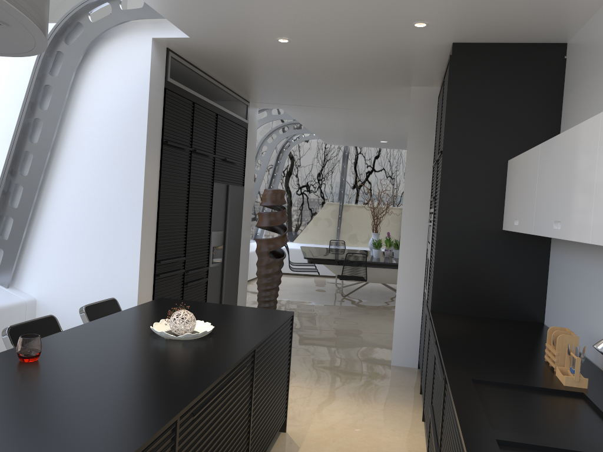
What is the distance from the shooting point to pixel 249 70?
17.0ft

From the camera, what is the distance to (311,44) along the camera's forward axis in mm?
4201

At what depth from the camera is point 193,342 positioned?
8.81ft

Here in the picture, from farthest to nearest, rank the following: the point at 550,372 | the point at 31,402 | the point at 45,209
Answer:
the point at 45,209 > the point at 550,372 > the point at 31,402

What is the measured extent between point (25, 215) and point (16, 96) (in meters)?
0.99

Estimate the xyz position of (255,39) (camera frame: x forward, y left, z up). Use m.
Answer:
(4.18, 0.37, 1.49)

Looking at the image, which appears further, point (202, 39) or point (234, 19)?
point (202, 39)

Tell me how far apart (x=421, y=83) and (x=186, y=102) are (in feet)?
7.63

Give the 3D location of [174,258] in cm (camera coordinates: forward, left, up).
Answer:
(499, 122, -31)

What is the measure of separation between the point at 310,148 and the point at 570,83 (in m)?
8.36

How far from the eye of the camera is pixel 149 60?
4314 millimetres

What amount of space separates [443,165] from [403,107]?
108 inches

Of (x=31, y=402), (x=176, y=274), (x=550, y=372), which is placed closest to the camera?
(x=31, y=402)

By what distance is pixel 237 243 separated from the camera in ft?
21.9

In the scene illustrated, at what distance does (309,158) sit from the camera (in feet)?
39.1

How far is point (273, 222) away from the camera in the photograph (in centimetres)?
757

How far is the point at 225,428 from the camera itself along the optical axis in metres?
2.33

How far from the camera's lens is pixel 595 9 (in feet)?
10.4

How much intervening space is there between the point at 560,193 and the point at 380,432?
2.20 metres

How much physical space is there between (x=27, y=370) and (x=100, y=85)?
9.76ft

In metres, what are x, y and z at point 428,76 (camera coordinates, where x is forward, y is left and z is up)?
(4.95, -1.20, 1.41)

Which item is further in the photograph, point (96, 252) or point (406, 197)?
point (406, 197)

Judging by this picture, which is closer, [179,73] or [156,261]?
[156,261]
